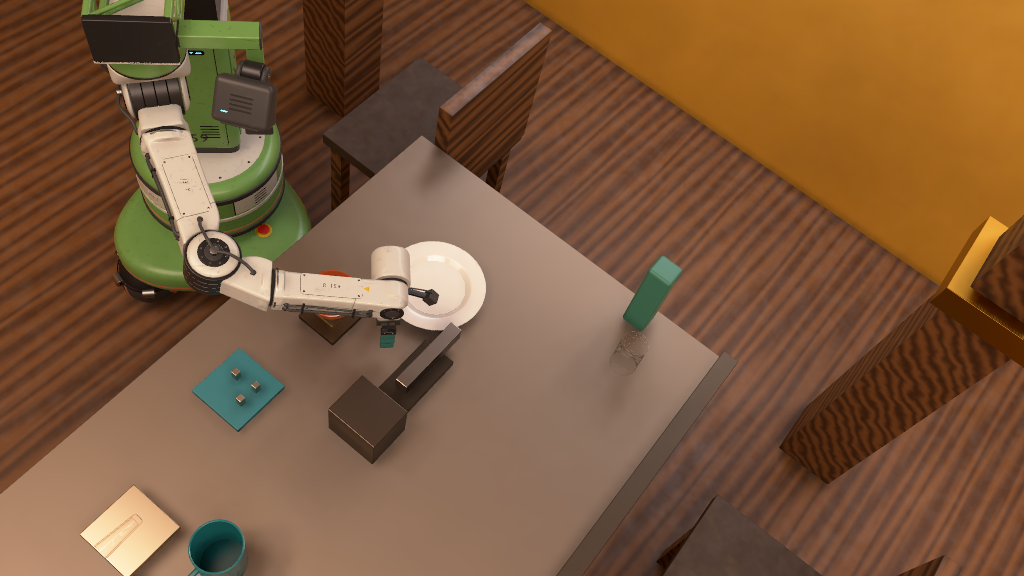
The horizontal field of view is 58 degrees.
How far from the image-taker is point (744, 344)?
3047 mm

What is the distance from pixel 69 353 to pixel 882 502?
246.5 cm

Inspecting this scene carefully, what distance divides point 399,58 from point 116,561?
2225mm

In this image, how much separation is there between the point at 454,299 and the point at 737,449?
1228 millimetres

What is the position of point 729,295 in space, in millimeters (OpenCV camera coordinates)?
(736, 25, 3134)

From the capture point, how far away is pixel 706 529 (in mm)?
2207

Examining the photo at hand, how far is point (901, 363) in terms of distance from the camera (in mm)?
2295

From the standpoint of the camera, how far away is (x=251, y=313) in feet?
6.519

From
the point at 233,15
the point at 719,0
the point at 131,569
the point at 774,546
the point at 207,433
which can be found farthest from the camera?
the point at 233,15

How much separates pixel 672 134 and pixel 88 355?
2.123 metres

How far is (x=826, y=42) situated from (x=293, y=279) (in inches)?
79.75

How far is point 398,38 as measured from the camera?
3.466 meters

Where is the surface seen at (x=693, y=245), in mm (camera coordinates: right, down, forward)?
(630, -148, 3213)

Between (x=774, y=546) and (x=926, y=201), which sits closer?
(x=774, y=546)

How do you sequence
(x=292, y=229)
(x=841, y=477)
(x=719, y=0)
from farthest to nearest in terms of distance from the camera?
(x=719, y=0)
(x=841, y=477)
(x=292, y=229)

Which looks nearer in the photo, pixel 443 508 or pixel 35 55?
pixel 443 508

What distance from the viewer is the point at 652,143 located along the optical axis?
3413 mm

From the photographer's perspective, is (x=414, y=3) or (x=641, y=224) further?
(x=414, y=3)

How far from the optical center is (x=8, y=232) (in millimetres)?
2820

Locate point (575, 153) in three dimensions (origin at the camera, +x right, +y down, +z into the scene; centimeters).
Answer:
(22.8, -48.4, 333.1)

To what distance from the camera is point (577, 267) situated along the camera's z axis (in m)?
2.180

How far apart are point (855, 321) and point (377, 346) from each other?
6.147ft

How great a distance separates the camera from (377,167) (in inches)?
101.25
